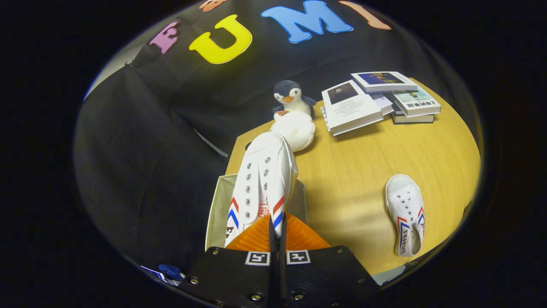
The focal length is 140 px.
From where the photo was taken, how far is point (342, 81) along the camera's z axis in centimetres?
56.4

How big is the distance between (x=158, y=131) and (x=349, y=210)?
1090mm

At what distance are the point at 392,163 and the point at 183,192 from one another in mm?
1082

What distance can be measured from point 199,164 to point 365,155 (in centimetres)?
98.4

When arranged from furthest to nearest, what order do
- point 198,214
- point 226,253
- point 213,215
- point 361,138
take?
point 198,214, point 361,138, point 213,215, point 226,253

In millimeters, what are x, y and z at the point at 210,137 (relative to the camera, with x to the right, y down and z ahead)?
(-508, -193, 978)

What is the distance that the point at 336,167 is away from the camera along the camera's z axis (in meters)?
0.39

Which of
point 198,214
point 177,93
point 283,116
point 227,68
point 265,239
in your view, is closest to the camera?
point 265,239

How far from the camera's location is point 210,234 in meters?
0.28

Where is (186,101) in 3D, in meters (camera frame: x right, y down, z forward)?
(-0.590, -0.435, 0.696)

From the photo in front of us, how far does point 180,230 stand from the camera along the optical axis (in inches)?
25.13

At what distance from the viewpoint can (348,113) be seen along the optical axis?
36.0 centimetres

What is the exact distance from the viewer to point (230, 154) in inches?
44.71

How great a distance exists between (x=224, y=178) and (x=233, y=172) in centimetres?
33.8

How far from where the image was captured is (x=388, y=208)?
0.22 meters

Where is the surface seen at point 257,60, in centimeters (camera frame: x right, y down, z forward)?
(-9.9, -55.2, 51.3)

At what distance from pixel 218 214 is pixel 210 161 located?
0.75m

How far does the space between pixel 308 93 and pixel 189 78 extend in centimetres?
69.8

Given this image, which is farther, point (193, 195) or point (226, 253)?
point (193, 195)

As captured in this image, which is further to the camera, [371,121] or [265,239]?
[371,121]

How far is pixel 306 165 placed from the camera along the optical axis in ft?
1.49

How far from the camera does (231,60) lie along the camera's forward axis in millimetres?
506

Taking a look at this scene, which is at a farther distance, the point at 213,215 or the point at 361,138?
the point at 361,138
